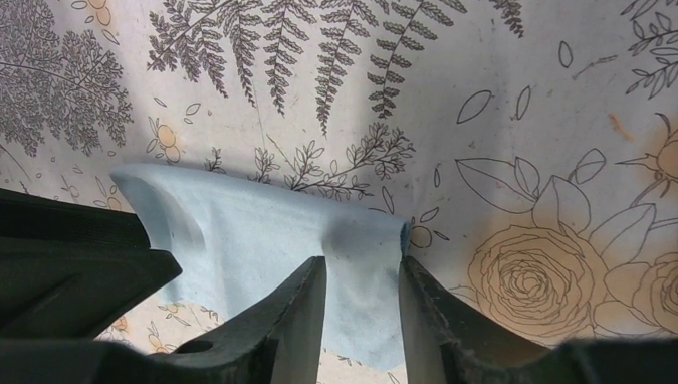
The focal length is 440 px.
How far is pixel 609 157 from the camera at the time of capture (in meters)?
0.109

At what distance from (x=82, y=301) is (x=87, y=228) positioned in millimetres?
37

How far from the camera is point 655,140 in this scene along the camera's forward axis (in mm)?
103

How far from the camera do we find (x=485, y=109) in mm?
121

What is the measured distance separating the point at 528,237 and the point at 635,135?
0.039m

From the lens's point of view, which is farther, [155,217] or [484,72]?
[155,217]

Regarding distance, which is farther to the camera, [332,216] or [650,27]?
[332,216]

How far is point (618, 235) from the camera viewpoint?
0.114 m

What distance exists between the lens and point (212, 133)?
174mm

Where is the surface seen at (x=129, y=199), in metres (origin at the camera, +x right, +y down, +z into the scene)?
(-0.093, 0.004, 0.197)

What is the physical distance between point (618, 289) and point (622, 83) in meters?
0.057

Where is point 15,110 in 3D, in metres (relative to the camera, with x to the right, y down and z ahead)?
(-0.169, -0.043, 0.237)

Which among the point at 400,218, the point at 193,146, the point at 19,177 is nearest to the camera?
the point at 400,218

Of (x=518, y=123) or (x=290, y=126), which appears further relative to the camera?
(x=290, y=126)

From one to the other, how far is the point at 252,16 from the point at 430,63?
63 mm

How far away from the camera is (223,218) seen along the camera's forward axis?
0.182 meters

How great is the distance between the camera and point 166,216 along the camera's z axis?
0.200m

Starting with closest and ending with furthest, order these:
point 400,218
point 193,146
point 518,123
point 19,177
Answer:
point 518,123, point 400,218, point 193,146, point 19,177

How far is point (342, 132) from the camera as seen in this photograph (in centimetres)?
14.6

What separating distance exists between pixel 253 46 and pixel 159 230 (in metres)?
0.099

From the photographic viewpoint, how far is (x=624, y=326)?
120mm

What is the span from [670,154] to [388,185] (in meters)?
0.078

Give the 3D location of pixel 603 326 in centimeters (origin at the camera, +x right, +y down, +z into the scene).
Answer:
(7.9, 4.0, 12.3)
